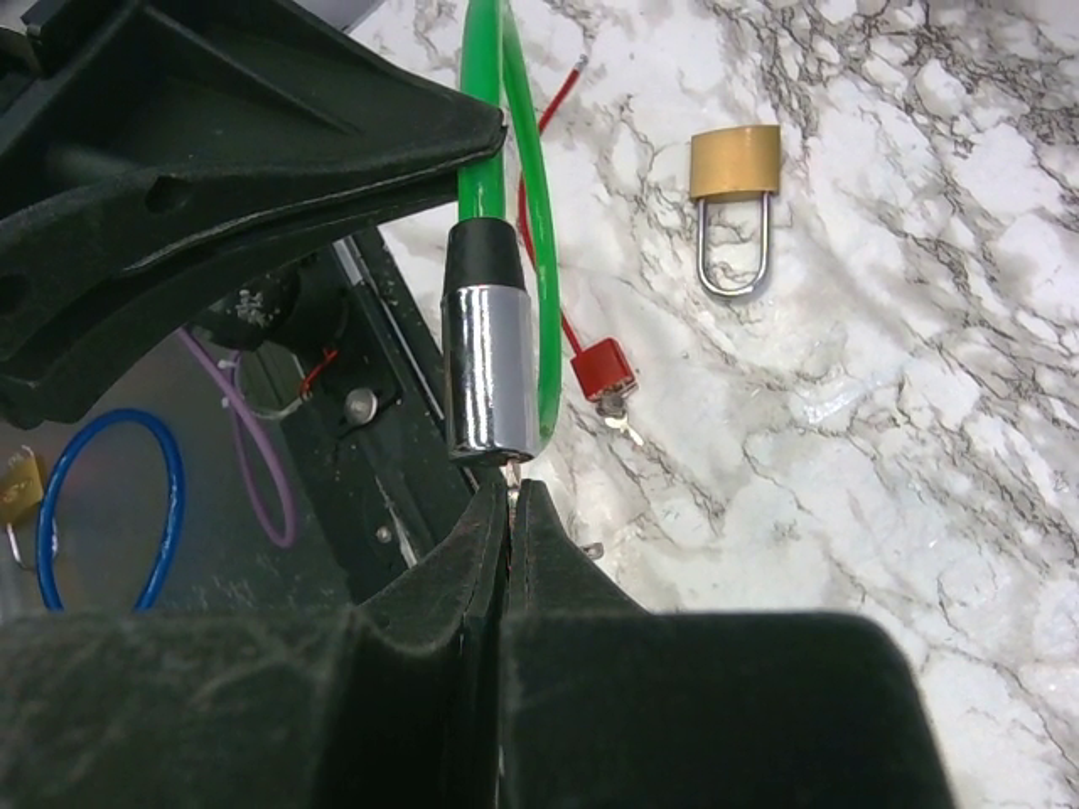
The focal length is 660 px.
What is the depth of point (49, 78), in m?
0.12
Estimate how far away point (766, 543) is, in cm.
39.5
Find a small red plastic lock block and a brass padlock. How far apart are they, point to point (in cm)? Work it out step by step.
Small red plastic lock block: pixel (601, 366), depth ≈ 43.3 cm
Brass padlock: pixel (735, 160), depth ≈ 42.5 cm
Difference across the image ≈ 15.8 cm
Depth difference = 43.3 - 42.5 = 0.8 cm
Straight-line distance = √(difference across the image² + depth difference²) = √(15.8² + 0.8²) = 15.8 cm
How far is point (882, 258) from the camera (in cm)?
39.8
